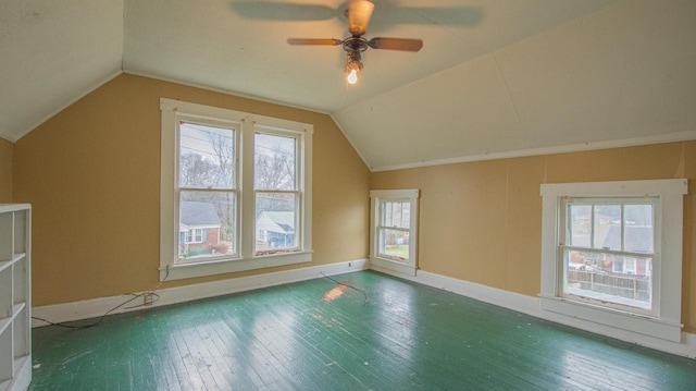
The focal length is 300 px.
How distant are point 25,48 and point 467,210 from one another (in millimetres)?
4323

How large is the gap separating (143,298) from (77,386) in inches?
57.7

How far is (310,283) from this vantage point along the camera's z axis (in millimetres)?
4438

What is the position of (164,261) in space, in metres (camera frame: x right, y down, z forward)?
(-2.13, 0.77, 3.50)

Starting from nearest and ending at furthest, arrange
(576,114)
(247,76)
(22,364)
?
(22,364) → (576,114) → (247,76)

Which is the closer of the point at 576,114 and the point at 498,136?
the point at 576,114

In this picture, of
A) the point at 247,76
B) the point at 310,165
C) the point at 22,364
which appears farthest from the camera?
the point at 310,165

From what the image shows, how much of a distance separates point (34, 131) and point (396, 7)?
11.4ft

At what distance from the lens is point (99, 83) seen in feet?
10.3

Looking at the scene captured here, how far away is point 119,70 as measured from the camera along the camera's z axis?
3.20 metres

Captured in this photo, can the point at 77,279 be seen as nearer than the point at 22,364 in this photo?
No

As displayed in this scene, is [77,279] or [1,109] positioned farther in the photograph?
[77,279]

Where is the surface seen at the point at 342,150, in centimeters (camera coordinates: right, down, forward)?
(-10, -75, 507)

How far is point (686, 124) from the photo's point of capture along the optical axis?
2.45 meters

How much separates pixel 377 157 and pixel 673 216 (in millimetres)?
3515

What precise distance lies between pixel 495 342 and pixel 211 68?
3874mm

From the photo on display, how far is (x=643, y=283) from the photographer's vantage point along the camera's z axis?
2.74 meters

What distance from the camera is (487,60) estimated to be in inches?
110

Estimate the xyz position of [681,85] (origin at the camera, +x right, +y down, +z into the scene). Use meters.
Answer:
(2.49, -0.82, 2.25)

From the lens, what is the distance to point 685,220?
2.51 metres

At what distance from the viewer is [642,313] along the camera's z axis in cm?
268

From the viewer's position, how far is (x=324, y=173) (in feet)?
15.9

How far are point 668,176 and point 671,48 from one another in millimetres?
1117
